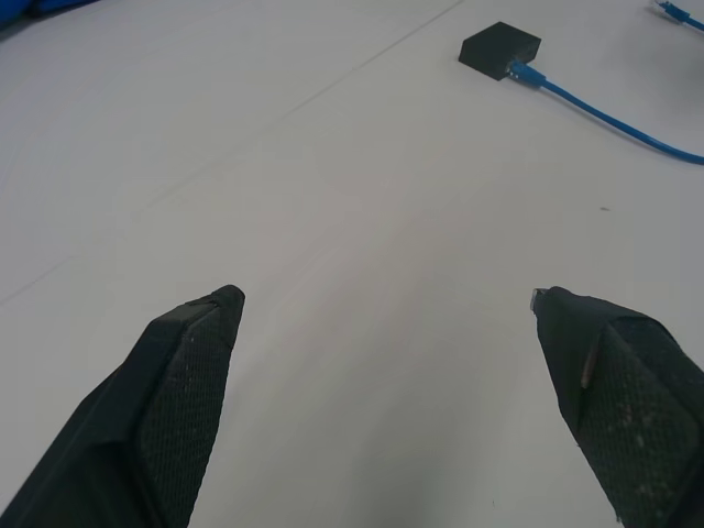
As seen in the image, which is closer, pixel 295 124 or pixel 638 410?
pixel 638 410

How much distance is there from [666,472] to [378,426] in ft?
0.356

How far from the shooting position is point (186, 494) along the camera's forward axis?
69 mm

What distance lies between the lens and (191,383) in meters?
0.072

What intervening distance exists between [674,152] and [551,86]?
0.099 m

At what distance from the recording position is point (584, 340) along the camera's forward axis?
0.077 metres

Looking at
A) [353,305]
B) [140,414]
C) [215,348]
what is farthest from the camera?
[353,305]

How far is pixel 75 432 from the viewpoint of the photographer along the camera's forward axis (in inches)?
2.26

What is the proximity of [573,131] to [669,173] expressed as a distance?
0.069m

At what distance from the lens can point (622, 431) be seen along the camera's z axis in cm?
6.7

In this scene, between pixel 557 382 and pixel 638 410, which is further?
pixel 557 382

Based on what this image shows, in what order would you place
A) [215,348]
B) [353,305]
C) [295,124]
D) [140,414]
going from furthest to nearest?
[295,124] > [353,305] > [215,348] > [140,414]

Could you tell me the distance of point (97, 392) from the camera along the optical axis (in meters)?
0.064

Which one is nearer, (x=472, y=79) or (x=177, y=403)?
(x=177, y=403)

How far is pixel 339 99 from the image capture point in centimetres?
32.9

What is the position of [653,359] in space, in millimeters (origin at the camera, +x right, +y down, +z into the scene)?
(44, 15, 64)

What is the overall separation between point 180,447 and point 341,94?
31.1 centimetres

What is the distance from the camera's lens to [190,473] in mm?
71

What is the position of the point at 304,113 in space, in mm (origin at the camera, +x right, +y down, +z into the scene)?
(-41, -109, 315)

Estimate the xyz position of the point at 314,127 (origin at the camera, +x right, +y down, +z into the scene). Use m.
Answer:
(-0.033, -0.096, 0.306)

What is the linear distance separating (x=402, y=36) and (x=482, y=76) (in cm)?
8.9

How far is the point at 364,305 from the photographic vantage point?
0.209 m
